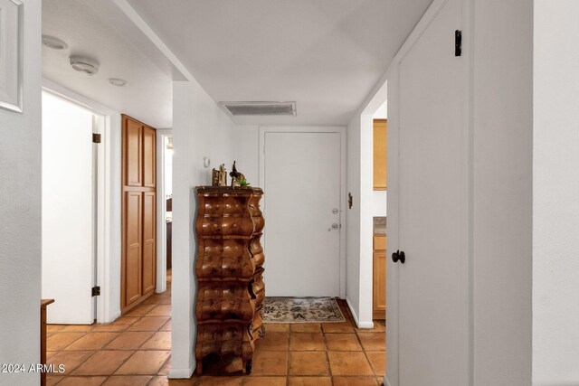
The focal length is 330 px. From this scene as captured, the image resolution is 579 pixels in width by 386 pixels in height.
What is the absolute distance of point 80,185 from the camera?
3.38m

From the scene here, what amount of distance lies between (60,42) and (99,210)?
1939mm

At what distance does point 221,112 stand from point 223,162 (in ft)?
1.69

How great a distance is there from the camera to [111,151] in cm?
347

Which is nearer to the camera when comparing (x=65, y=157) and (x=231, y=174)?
(x=231, y=174)

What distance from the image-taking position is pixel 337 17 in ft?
5.43

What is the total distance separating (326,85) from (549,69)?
6.36 ft

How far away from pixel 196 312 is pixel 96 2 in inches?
77.9

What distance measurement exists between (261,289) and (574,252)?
7.27ft

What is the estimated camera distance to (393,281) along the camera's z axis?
2.13 metres

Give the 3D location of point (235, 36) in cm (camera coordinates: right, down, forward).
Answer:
(-31, -89, 187)

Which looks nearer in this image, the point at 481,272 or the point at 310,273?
the point at 481,272

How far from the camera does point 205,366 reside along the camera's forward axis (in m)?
2.53

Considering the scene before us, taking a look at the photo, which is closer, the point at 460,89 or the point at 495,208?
the point at 495,208

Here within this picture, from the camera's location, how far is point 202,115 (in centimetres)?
273

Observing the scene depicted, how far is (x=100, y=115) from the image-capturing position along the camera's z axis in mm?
3410

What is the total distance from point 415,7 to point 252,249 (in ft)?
6.17

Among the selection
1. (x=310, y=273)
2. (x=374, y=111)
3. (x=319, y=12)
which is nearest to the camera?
(x=319, y=12)

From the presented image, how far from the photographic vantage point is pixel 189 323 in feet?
7.80

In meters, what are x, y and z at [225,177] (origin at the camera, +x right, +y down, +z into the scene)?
(-0.61, -0.15, 3.12)

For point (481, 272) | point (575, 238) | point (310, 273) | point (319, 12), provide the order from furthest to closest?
point (310, 273)
point (319, 12)
point (481, 272)
point (575, 238)

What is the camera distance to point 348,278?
394 centimetres

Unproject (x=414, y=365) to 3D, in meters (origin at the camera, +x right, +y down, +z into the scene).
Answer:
(0.66, 0.91, 1.72)
